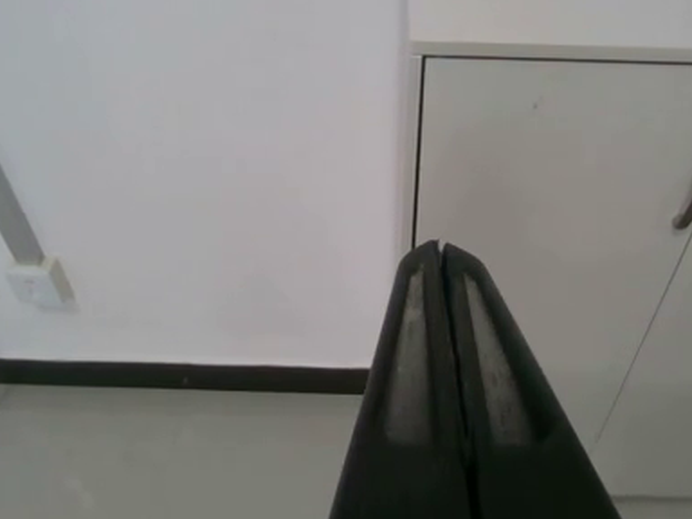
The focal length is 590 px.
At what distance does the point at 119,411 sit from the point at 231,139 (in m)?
0.540

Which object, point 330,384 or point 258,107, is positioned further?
point 330,384

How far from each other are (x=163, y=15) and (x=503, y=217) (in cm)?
42.9

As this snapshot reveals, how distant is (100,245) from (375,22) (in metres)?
0.491

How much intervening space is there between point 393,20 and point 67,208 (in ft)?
1.620

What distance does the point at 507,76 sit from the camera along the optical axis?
0.378 metres

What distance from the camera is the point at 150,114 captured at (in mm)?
718

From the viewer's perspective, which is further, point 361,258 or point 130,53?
point 361,258

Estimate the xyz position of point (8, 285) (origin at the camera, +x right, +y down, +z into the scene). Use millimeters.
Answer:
(-501, 40, 919)

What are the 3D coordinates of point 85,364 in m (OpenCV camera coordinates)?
(-0.431, 0.176, 1.011)

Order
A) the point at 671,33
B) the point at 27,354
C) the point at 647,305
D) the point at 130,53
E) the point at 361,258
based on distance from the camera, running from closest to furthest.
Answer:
the point at 671,33, the point at 647,305, the point at 130,53, the point at 361,258, the point at 27,354

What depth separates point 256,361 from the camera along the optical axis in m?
0.991

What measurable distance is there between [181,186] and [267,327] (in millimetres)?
268

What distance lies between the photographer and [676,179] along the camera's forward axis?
0.426 m

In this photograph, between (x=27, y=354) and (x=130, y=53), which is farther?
(x=27, y=354)

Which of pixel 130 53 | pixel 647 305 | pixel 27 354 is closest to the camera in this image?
pixel 647 305

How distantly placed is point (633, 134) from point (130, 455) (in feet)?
2.851

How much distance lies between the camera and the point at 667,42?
36.8cm

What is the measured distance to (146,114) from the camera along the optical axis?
719 mm

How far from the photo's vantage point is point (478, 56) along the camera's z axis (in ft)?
1.217

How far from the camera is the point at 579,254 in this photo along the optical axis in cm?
47.6

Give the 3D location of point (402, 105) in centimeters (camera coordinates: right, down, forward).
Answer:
(3.8, -10.2, 39.6)

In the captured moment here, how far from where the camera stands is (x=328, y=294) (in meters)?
0.883
